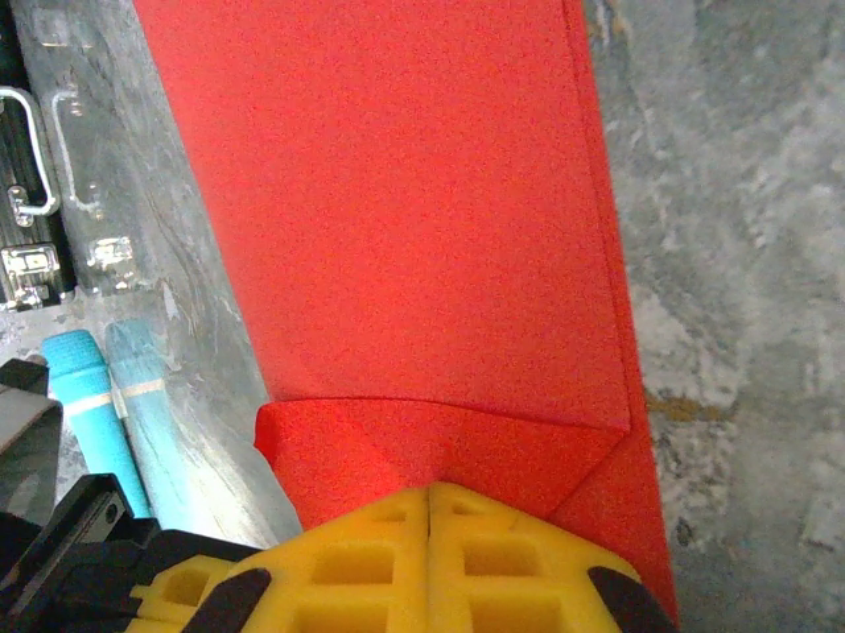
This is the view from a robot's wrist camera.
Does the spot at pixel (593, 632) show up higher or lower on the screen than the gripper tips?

The spot at pixel (593, 632) is lower in the image.

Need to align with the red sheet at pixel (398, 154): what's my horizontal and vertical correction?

Shift 0.5 centimeters left and 6.0 centimeters up.

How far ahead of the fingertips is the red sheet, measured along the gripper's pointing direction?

It's 1.7 centimeters.

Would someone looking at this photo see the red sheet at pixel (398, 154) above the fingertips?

Yes.

